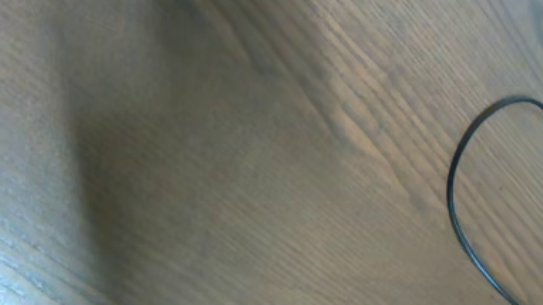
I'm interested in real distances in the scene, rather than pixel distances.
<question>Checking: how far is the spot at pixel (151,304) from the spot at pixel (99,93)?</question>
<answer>I get 12.1 cm.</answer>
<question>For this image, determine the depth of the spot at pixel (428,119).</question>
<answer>Somewhere near 36.9 cm.</answer>
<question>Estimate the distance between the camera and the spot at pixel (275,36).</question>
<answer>It's 31.2 cm away.</answer>
